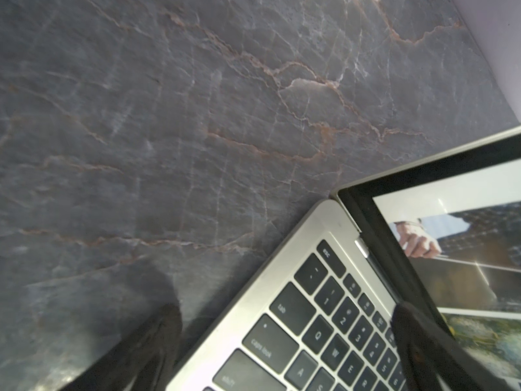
- Lateral offset, tool tip to the laptop near (x=301, y=333), in centimetres? A rough figure will do.
= right 1
- If the end effector travels 2 centimeters straight along where it's pointed, does it stop short of the laptop near (x=301, y=333)?
= No
